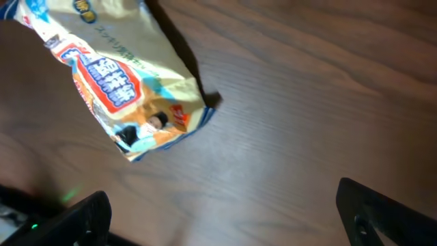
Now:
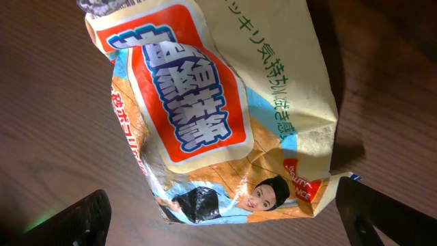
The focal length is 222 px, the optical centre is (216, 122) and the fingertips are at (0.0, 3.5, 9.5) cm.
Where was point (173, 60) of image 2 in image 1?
[93, 61]
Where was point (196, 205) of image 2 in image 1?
[127, 135]
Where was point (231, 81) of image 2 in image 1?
[126, 67]
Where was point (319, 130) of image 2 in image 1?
[181, 85]
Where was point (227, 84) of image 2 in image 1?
[125, 68]
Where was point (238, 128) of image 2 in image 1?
[138, 90]
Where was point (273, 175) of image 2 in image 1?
[157, 111]
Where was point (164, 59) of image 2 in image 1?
[89, 61]
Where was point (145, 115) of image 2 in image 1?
[89, 89]
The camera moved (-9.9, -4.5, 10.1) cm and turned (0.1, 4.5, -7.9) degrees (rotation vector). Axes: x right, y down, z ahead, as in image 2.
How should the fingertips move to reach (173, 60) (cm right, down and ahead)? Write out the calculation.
Same point in image 1: (93, 61)
Lens distortion: small
With the camera's turn undone = (93, 61) rotated by (-0.1, -4.5, 7.9) degrees = (79, 40)
Disparity in x = 79 - 173 = -94 px
Pixels from centre = 79 - 216 = -137 px
Depth = (focal length × move right - pixels from centre × move ahead) / disparity = (222 × (-9.9) - (-137) × 10.1) / (-94) = (-2197.8 - (-1383.7)) / (-94) = -814.1 / (-94) = 8.7 cm
Right of the camera = (x - centre x) × depth / focal length = (173 - 216) × 8.7 / 222 = -1.7 cm
Down from the camera = (y - centre y) × depth / focal length = (60 - 122) × 8.7 / 222 = -2.4 cm
From the fingertips = (right, down, depth) - fingertips = (-1.7, -2.4, 8.7) - (0.0, 3.5, 9.5) = (-1.7, -5.9, -0.8) cm
Is that point where the fingertips would close? no
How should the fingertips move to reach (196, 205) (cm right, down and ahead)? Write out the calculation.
Same point in image 1: (127, 135)
Lens distortion: small
With the camera's turn undone = (127, 135) rotated by (-0.1, -4.5, 7.9) degrees = (105, 122)
Disparity in x = 105 - 196 = -91 px
Pixels from centre = 105 - 216 = -111 px
Depth = (focal length × move right - pixels from centre × move ahead) / disparity = (222 × (-9.9) - (-111) × 10.1) / (-91) = (-2197.8 - (-1121.1)) / (-91) = -1076.7 / (-91) = 11.8 cm
Right of the camera = (x - centre x) × depth / focal length = (196 - 216) × 11.8 / 222 = -1.1 cm
Down from the camera = (y - centre y) × depth / focal length = (205 - 122) × 11.8 / 222 = 4.4 cm
From the fingertips = (right, down, depth) - fingertips = (-1.1, 4.4, 11.8) - (0.0, 3.5, 9.5) = (-1.1, 0.9, 2.3) cm
Is that point where the fingertips would close? no
